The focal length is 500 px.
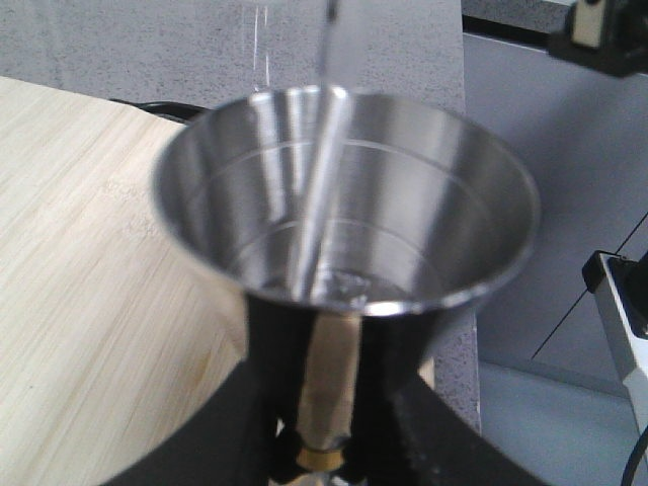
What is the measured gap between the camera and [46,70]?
1.108ft

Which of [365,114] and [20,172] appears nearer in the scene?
[365,114]

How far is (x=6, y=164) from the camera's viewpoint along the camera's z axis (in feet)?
0.774

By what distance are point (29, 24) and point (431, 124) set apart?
40.5 centimetres

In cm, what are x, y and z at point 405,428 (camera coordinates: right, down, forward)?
(1.2, 3.1, 7.5)

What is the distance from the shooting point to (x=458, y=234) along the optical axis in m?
0.088

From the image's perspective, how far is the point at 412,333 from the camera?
0.056 metres

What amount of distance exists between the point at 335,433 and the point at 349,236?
0.040 metres

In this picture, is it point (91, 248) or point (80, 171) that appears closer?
point (91, 248)

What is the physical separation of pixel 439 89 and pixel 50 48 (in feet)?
0.975

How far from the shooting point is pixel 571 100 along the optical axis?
2.367 feet

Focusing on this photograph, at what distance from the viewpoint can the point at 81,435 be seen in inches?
6.10

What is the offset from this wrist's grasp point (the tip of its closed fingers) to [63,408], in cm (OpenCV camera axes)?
(-8.3, 2.6, 4.4)

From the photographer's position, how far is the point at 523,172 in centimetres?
6.9

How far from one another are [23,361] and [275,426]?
134mm

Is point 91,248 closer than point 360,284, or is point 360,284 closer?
point 360,284

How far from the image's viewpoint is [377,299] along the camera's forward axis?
0.364ft

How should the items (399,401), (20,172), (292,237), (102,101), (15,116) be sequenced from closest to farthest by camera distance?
(399,401), (292,237), (20,172), (15,116), (102,101)

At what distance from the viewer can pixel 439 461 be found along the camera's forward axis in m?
0.067

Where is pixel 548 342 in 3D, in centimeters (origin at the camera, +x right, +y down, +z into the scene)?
(47.8, 25.6, 107.6)

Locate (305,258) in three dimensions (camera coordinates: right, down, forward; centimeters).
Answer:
(-0.4, 0.8, 10.7)

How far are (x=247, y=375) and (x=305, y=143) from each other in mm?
44

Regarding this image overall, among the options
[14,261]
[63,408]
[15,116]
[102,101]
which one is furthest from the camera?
[102,101]

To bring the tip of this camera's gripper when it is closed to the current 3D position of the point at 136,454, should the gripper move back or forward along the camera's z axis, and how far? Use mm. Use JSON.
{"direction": "forward", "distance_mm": 37}

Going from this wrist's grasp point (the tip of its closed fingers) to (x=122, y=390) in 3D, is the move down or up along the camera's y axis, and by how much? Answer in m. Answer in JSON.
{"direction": "down", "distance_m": 0.023}

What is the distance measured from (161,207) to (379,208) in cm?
4.6

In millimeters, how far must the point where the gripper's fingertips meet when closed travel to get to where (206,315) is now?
90
